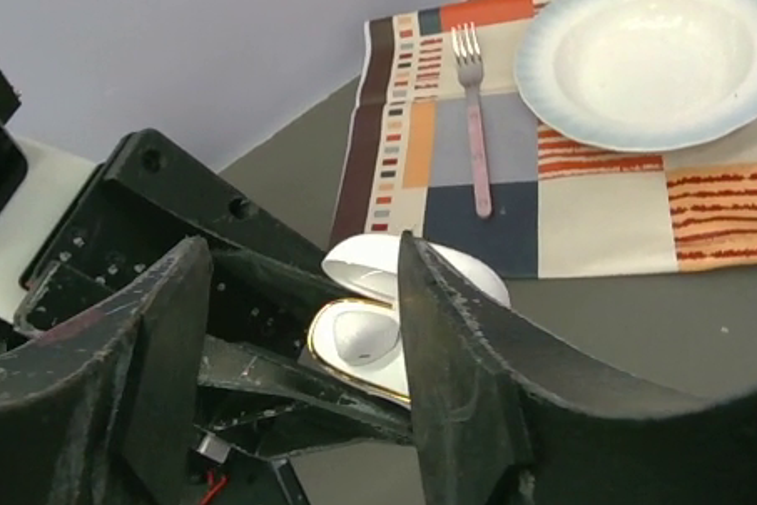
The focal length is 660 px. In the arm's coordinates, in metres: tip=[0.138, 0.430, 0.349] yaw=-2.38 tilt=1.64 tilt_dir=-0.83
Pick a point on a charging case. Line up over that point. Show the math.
Charging case: at (356, 341)
Spot straight below the gripper: (362, 340)
Offset right in the picture ≈ -0.002 m
Offset up in the picture ≈ 0.001 m
Picture right, in the arm's axes = (cos(yaw), sin(yaw)) = (cos(-2.38), sin(-2.38)) = (-0.724, -0.690)
Picture up, in the arm's axes = (-sin(yaw), cos(yaw)) = (0.690, -0.724)
Move = offset right × picture right + offset up × picture up = -0.002 × (-0.724, -0.690) + 0.001 × (0.690, -0.724) = (0.002, 0.001) m
New position = tip + move = (0.138, 0.430) + (0.002, 0.001) = (0.140, 0.431) m
Distance to move = √(0.002² + 0.001²) = 0.002 m
Lined up before moving (within 0.02 m)? 0.002 < 0.02, so yes
